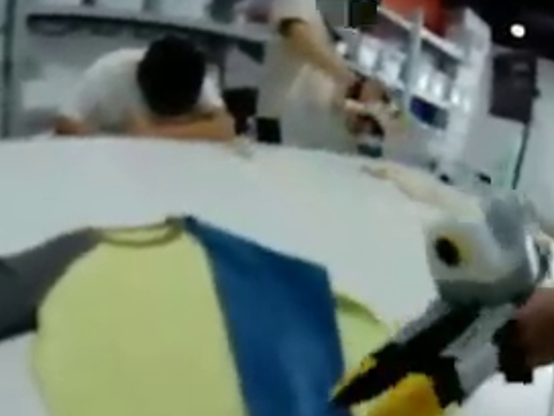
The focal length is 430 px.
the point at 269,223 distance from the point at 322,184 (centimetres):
51.5
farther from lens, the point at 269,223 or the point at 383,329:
point at 269,223
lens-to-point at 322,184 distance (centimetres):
127.8
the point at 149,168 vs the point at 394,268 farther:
point at 149,168
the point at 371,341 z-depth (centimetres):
48.0
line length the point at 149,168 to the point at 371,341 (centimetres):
71.2
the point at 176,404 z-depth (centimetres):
30.1
